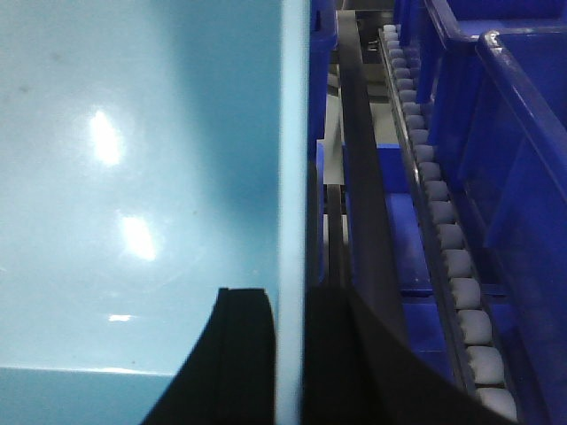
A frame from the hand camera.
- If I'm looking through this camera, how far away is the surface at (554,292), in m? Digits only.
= 0.334
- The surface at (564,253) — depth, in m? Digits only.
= 0.317
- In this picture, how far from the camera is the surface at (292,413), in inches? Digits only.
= 3.0
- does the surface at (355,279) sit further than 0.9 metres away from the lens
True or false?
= False.
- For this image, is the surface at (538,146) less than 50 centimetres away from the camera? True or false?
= True.
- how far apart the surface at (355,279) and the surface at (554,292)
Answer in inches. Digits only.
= 6.0
